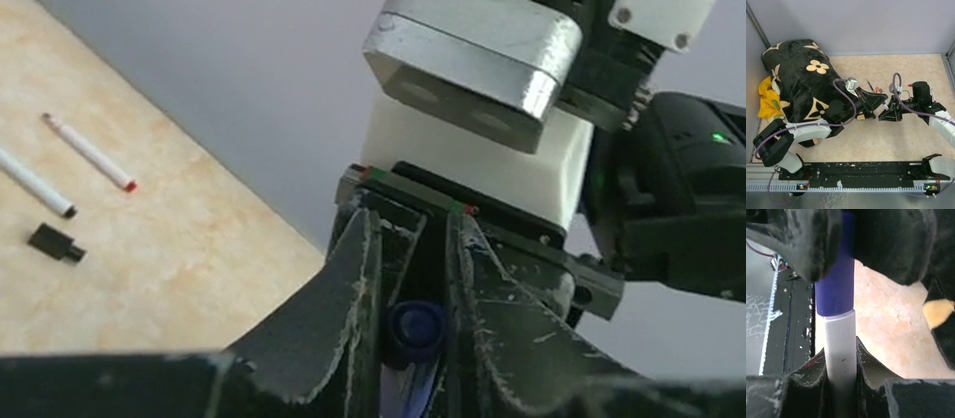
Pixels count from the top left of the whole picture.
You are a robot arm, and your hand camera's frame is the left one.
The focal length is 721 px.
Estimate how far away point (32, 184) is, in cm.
48.3
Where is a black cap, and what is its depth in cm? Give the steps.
Position in the image: (55, 242)
Edge pixels: (33, 232), (81, 258)
Size in the image = sqrt((81 - 33)**2 + (258 - 232)**2) = 55 px
True size ~ 3.3 cm
Depth = focal length * true size / size in the image = 721 * 3.3 / 55 = 43.3 cm
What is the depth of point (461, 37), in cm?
14.8
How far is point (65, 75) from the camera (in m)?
0.60
